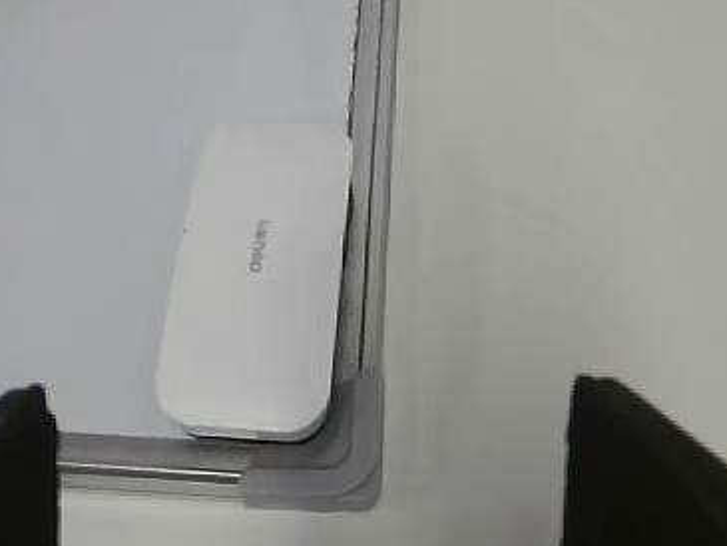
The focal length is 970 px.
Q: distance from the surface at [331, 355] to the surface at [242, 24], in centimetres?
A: 19.4 cm
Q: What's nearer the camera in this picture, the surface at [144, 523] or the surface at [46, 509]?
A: the surface at [46, 509]
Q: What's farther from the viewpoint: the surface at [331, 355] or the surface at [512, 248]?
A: the surface at [512, 248]
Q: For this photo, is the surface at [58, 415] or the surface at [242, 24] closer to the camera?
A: the surface at [58, 415]
